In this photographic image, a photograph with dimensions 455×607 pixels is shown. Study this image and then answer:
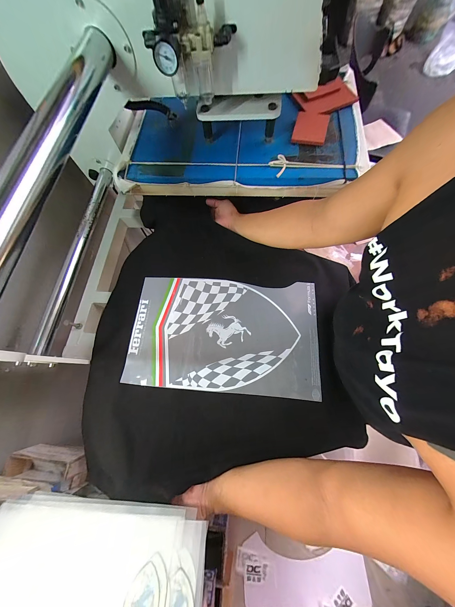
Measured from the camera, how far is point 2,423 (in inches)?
23.88

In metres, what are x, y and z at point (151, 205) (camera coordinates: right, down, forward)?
(-0.213, -0.272, 0.570)

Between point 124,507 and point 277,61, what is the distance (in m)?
0.952

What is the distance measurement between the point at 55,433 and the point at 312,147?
1144 millimetres

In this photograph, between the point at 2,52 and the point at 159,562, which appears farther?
the point at 2,52

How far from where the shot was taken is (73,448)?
20.75 inches

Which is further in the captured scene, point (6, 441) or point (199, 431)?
point (6, 441)

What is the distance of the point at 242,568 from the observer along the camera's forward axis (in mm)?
438

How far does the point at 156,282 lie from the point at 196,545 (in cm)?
49.7

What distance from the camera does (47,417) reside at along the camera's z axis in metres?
0.688

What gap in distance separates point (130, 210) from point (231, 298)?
1.922 ft

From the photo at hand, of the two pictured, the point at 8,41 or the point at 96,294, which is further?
the point at 96,294

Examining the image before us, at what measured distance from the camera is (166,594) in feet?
0.905

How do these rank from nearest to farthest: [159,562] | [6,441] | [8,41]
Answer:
[159,562] → [8,41] → [6,441]

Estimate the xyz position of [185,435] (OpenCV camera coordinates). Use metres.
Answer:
(-0.083, 0.265, 0.409)

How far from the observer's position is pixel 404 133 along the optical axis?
4.012 ft

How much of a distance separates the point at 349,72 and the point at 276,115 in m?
0.342

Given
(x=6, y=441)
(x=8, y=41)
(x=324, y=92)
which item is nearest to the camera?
(x=8, y=41)

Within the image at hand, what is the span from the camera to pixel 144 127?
0.552 metres

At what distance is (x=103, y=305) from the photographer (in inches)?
26.25

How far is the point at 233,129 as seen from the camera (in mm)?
491

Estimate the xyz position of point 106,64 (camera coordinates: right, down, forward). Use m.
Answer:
(-0.235, -0.464, 0.398)

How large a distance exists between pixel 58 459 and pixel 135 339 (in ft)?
1.053
